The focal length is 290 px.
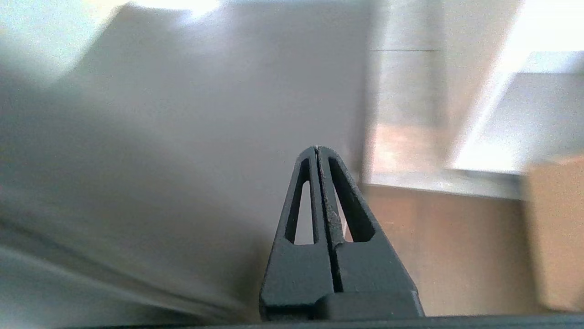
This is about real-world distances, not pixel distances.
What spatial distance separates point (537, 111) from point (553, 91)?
0.295ft

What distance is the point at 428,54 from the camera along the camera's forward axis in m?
1.112

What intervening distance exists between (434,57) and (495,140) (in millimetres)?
516

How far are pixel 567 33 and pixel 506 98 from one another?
0.407 metres

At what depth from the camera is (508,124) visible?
28.90 inches

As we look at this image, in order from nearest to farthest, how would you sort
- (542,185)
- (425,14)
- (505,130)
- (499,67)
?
(499,67)
(542,185)
(505,130)
(425,14)

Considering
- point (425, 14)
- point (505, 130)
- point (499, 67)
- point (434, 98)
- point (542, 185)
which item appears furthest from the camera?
point (425, 14)

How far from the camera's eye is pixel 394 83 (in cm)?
106.2

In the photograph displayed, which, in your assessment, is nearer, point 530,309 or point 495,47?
point 495,47

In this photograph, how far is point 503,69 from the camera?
18.31 inches

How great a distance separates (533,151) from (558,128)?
0.097m

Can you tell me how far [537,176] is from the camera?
627 mm

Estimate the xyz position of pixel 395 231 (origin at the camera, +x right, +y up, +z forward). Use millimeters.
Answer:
(266, -169, 776)

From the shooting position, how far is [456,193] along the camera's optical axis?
0.799 m

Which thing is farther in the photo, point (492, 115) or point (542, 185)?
point (492, 115)

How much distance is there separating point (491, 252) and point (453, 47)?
21.50 inches

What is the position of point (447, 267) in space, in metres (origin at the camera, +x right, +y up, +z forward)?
(0.369, -0.241, 0.706)

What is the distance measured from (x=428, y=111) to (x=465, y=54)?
0.291 meters

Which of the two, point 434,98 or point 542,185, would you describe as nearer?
point 542,185

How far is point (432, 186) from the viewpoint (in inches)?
32.32

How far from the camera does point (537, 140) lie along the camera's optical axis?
27.27 inches

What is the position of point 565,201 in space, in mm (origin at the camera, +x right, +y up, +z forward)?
(519, -63, 557)

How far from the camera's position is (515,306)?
63.8 centimetres
